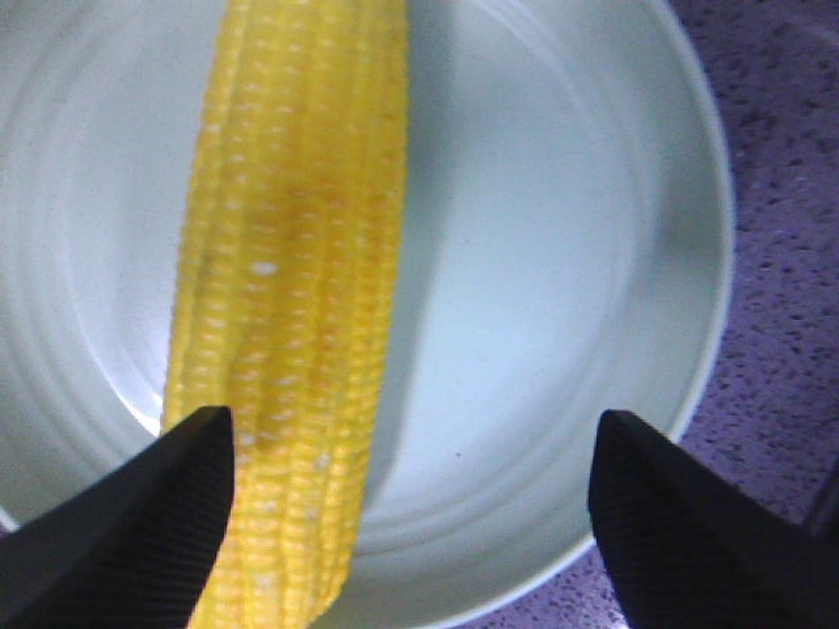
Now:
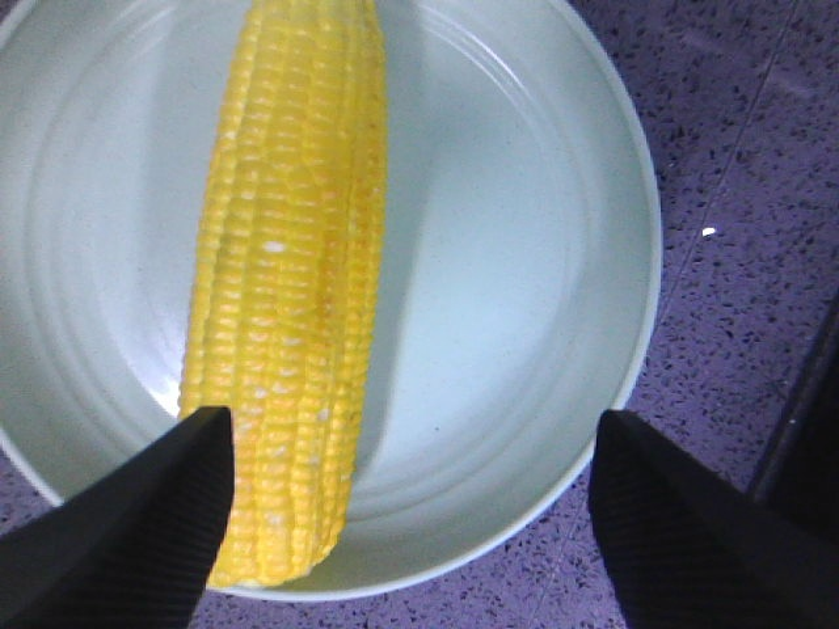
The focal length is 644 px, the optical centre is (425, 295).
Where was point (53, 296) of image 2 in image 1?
[22, 305]
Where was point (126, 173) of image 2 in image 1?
[102, 163]
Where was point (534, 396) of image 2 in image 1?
[571, 421]
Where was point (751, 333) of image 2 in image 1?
[821, 349]
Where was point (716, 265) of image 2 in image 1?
[786, 271]
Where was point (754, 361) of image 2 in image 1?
[822, 380]
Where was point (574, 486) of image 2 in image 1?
hidden
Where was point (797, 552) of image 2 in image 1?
on the gripper
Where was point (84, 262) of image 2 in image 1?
[57, 266]
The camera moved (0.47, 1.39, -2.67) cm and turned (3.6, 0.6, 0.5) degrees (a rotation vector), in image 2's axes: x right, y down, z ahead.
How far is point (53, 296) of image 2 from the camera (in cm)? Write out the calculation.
In image 1: (22, 305)
Lens distortion: small
Without the rotation = (22, 305) rotated by (-3.6, -0.6, -0.5) degrees = (12, 349)
Shift in y = 349 - 296 = 53 px
Pixels from centre = 349 - 295 = 54 px
Depth = (focal length * move down - pixels from centre * move ahead) / shift = (644 * 1.39 - 54 * (-2.67)) / 53 = (895.16 - (-144.18)) / 53 = 1039.34 / 53 = 19.6 cm
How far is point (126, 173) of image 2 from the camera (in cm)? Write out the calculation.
In image 1: (102, 163)
Lens distortion: small
Without the rotation = (102, 163) rotated by (-3.6, -0.6, -0.5) degrees = (96, 207)
Shift in y = 207 - 173 = 34 px
Pixels from centre = 207 - 295 = -88 px
Depth = (focal length * move down - pixels from centre * move ahead) / shift = (644 * 1.39 - (-88) * (-2.67)) / 34 = (895.16 - 234.96) / 34 = 660.2 / 34 = 19.4 cm
